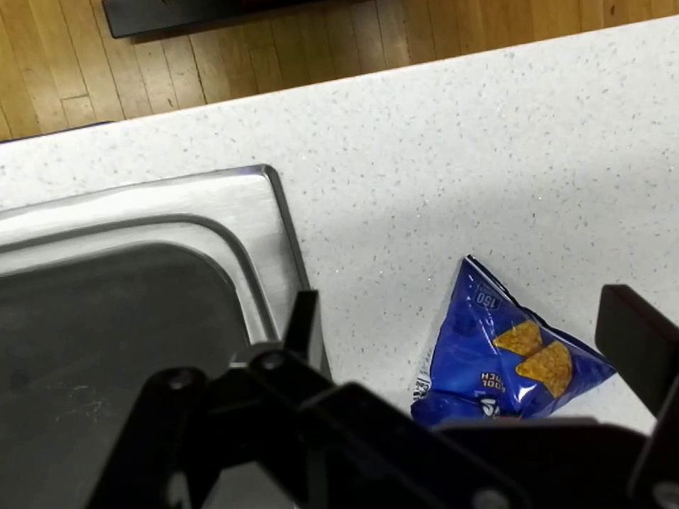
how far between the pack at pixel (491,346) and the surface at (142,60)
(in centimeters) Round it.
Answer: 107 centimetres
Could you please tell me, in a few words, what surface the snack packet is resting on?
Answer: On the white speckled countertop
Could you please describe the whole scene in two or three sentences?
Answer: The view looks down on a white speckled countertop with a metal sink on the left and a small blue bag of chips on the right. Black gripper parts fill the bottom of the picture and its right edge. Beyond the counter, a wooden floor and part of a dark object can be seen at the top.
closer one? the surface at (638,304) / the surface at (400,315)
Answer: the surface at (638,304)
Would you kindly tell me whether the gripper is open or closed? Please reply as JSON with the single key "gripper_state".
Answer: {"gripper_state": "open"}
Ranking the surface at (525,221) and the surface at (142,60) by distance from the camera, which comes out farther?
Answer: the surface at (142,60)
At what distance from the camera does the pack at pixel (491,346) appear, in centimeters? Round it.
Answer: 33 centimetres
